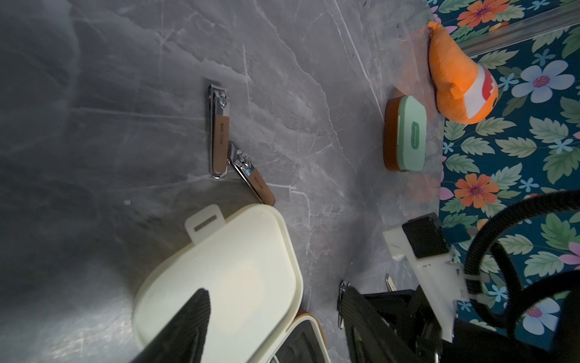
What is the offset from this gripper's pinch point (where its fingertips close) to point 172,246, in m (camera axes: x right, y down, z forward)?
(-0.067, -0.013, 0.031)

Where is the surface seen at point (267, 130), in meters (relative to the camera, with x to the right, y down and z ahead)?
(-0.011, -0.042, 0.171)

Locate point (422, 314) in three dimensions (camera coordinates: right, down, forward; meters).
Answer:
(0.123, 0.106, 0.174)

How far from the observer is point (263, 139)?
0.17 meters

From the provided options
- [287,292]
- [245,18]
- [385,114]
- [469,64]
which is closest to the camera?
[245,18]

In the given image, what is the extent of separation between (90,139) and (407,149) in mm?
364

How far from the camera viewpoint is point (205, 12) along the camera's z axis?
13.5 cm

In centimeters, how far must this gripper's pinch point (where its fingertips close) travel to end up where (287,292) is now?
9.3

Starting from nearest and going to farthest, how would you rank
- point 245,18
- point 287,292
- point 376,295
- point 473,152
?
1. point 245,18
2. point 287,292
3. point 376,295
4. point 473,152

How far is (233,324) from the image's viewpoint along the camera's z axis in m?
0.15

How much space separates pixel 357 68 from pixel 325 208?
17.5cm

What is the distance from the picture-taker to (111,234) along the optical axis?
0.352 feet

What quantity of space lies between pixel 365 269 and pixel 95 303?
0.962 feet

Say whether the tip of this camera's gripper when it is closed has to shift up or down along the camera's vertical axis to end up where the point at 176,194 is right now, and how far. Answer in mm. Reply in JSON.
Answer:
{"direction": "up", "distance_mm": 44}

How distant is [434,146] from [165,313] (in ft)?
2.04

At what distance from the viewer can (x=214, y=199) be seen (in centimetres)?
14.3

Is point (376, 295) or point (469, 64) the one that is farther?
point (469, 64)

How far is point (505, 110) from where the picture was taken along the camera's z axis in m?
0.53

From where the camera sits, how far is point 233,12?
0.15 m

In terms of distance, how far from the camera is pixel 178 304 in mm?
125

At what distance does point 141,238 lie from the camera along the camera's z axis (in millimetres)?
116

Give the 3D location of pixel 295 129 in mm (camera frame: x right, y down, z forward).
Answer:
(14, -48, 192)

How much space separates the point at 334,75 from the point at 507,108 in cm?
61.9

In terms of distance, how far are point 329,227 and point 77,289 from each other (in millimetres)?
205

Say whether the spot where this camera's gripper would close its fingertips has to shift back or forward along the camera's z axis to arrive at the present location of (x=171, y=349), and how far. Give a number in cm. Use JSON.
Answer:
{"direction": "back", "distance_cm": 3.3}

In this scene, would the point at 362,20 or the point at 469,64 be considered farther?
the point at 469,64

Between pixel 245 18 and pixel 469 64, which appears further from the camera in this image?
pixel 469 64
